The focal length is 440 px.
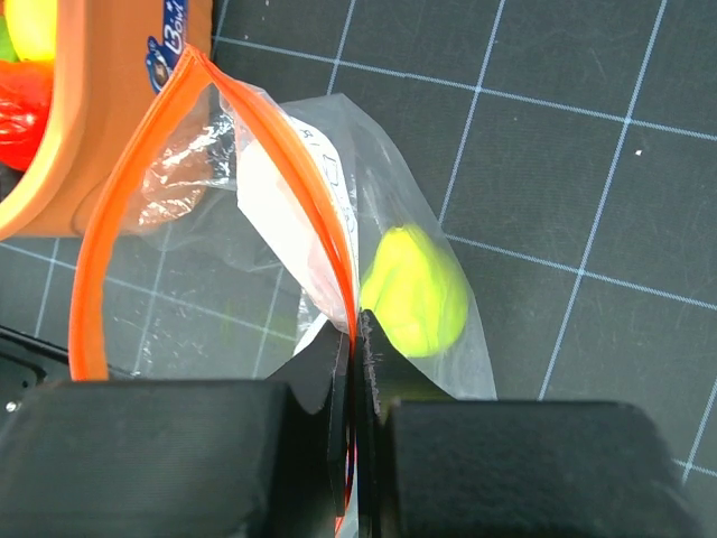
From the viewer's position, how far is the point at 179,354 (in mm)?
364

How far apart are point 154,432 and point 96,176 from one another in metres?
0.242

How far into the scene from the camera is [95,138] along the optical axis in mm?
217

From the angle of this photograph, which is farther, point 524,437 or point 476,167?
point 476,167

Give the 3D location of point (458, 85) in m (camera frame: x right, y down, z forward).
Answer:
(0.072, -0.134, 0.320)

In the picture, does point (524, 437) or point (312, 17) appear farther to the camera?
point (312, 17)

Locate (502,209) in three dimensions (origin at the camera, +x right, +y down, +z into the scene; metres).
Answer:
(0.103, -0.043, 0.316)

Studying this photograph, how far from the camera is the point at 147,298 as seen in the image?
36.9 cm

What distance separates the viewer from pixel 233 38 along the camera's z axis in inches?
13.81

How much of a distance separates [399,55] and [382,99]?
0.034m

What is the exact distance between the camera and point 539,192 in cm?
31.1

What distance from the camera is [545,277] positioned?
312 millimetres

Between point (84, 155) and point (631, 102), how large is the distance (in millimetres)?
338

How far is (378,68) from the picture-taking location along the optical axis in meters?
0.330

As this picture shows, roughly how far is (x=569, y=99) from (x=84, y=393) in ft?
1.133

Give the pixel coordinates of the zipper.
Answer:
(95, 258)

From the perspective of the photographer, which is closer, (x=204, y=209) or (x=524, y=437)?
(x=524, y=437)

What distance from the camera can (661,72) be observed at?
0.295 metres
